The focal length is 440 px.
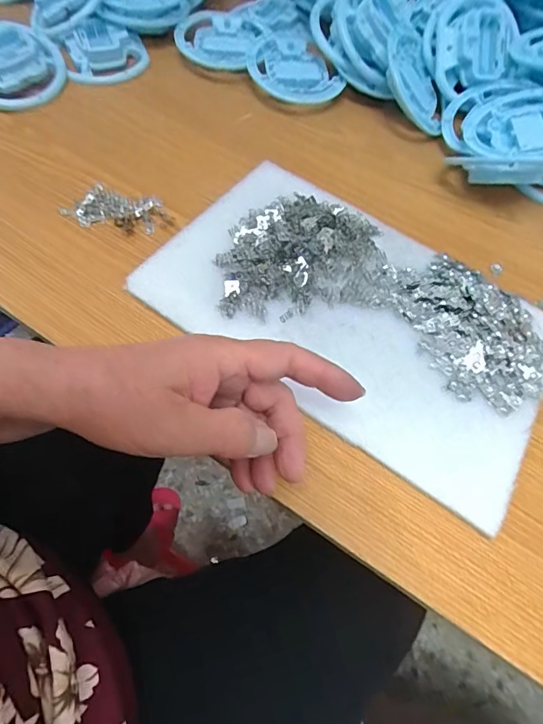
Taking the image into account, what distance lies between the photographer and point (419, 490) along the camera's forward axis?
285 millimetres

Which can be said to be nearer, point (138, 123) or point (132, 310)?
point (132, 310)

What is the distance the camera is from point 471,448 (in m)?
0.29

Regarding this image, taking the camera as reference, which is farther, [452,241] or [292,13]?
[292,13]

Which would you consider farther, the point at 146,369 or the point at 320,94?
the point at 320,94

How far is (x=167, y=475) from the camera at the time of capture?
102.3 cm

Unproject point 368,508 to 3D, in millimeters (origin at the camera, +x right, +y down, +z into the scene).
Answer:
(62, 93, 278)

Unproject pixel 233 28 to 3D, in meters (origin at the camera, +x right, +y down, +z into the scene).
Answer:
(-0.042, -0.368, 0.481)

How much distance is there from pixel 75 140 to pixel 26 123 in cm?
4.7

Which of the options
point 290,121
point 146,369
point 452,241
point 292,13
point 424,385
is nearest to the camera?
point 146,369

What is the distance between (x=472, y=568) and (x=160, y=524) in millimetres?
632

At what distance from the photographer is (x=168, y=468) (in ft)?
3.38

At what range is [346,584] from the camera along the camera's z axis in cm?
44.9

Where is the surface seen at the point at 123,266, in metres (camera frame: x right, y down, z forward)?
(-0.121, -0.078, 0.356)

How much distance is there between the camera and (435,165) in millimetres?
438

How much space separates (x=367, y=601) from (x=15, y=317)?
41.6 cm

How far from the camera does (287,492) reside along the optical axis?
0.911 ft

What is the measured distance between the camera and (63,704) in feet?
0.80

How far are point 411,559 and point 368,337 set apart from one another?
0.498 feet

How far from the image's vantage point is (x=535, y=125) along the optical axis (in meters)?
0.40

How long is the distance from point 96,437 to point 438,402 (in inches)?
8.81

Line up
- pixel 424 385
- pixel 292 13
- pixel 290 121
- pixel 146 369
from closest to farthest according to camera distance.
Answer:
pixel 146 369
pixel 424 385
pixel 290 121
pixel 292 13

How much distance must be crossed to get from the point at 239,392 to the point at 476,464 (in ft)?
0.55
